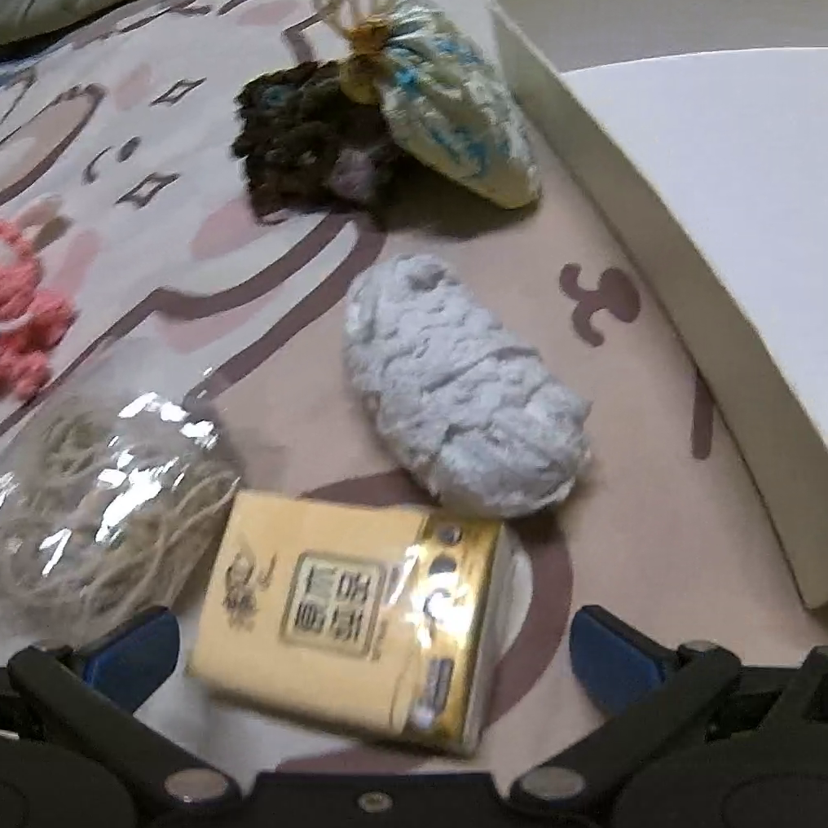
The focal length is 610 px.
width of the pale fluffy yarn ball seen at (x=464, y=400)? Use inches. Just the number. 1.7
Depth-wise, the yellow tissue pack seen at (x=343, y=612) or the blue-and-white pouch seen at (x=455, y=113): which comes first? yellow tissue pack
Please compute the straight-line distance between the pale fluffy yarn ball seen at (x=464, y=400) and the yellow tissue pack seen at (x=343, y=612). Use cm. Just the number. 5.8
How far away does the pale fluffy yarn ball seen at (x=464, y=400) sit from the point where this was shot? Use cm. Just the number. 14.3
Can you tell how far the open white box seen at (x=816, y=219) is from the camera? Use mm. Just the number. 185
